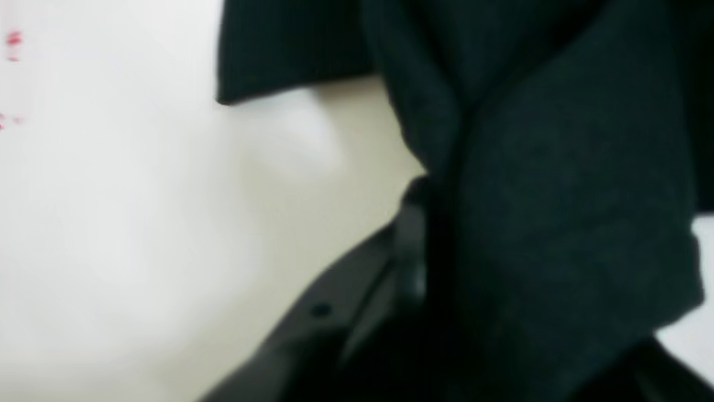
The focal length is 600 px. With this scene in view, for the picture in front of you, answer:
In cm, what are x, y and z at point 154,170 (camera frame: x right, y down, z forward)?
(-7.5, -1.1, 25.0)

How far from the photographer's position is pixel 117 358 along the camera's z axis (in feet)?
0.810

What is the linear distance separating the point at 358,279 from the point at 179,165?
16.3 centimetres

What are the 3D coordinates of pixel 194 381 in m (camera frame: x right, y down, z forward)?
(-0.056, 0.065, 0.222)

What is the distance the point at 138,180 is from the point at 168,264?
3.8 centimetres

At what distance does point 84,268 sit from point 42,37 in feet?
0.359

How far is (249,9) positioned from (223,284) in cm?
9.8

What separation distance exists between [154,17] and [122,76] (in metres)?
0.028

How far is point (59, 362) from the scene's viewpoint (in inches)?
10.48

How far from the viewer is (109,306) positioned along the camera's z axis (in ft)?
0.832

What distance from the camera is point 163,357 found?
0.234 m

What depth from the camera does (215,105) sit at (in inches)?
9.27

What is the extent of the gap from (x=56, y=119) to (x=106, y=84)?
0.032 meters

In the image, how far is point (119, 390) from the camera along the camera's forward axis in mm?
244

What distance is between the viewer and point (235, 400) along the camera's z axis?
0.234ft

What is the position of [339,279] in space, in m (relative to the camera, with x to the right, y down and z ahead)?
(-0.002, 0.012, 0.096)

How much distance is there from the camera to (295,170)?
20.9 cm

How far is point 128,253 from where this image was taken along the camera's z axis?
0.252m
